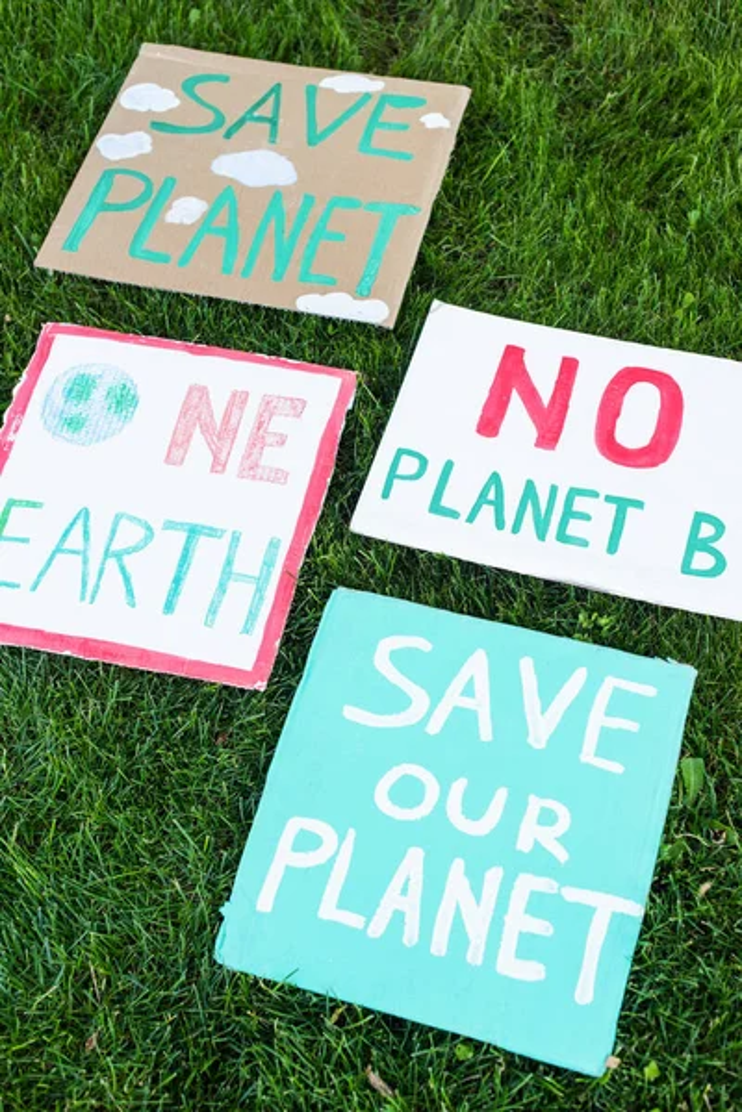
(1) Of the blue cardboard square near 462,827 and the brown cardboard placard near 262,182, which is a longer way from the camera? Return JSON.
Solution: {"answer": "brown cardboard placard"}
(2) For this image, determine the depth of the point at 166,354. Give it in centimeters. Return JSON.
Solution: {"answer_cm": 232.3}
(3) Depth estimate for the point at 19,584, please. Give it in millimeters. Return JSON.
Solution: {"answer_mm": 2180}
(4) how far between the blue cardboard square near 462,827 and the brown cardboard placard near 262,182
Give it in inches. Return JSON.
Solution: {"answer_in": 37.6}
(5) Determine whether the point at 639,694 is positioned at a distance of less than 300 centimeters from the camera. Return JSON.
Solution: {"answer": true}
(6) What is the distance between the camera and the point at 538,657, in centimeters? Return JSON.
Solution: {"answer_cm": 208.0}
